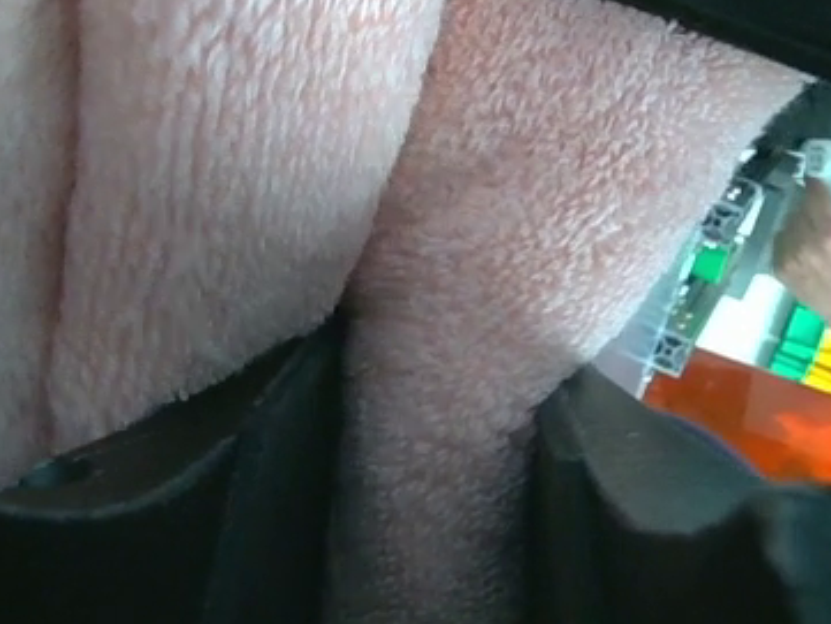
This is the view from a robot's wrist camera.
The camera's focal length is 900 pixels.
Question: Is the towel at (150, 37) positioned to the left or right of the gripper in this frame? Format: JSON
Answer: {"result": "left"}

